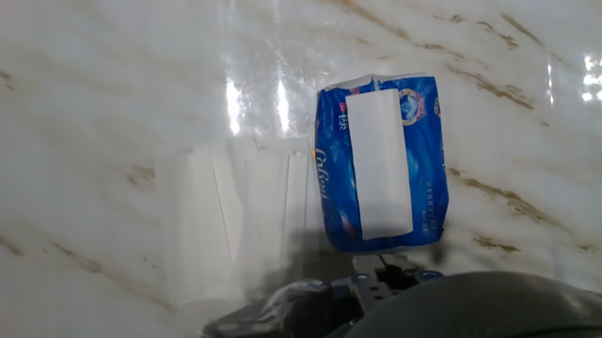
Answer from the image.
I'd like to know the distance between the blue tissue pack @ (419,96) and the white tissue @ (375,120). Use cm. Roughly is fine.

5

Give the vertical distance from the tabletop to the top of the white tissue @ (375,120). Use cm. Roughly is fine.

7

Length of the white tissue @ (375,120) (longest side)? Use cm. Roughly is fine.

11

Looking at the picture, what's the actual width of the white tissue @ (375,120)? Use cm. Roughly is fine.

4

